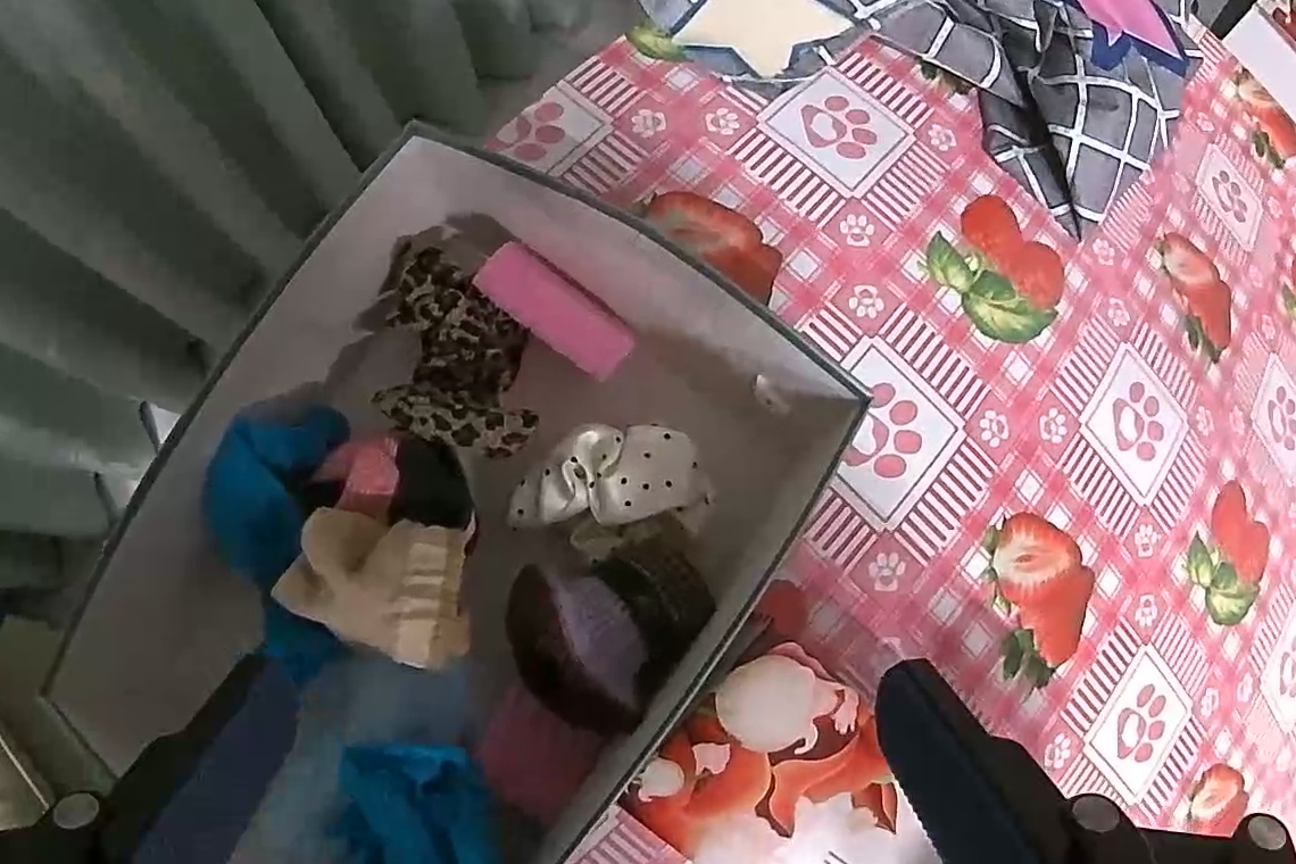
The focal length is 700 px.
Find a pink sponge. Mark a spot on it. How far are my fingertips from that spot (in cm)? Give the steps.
Where the fingertips would meet: at (589, 652), depth ~ 12.9 cm
Pink sponge: at (573, 322), depth ~ 28.2 cm
Forward = object depth - fingertip depth = 28.2 - 12.9 = 15.3 cm
Right of the fingertips ~ -0.5 cm
Down from the fingertips ~ -9.3 cm
Distance = sqrt(forward**2 + right**2 + down**2) = sqrt(15.3**2 + (-0.5)**2 + (-9.3)**2) = 17.9 cm
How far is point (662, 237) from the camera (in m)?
0.232
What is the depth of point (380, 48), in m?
0.739
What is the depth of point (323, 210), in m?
0.857
